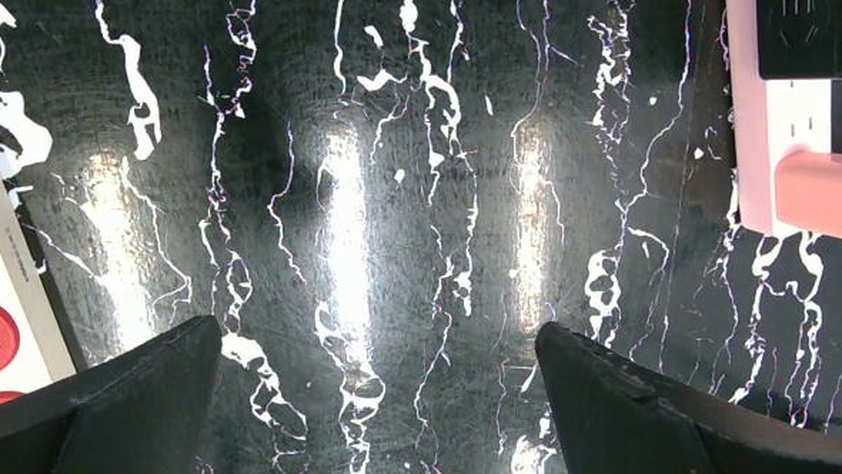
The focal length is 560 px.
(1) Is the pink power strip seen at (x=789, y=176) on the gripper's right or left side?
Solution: Right.
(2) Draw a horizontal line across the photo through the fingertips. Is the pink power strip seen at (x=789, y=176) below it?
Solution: No.
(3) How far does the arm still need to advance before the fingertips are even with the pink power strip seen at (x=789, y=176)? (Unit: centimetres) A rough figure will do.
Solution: 16 cm.
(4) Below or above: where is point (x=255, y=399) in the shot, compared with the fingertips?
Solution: Below.
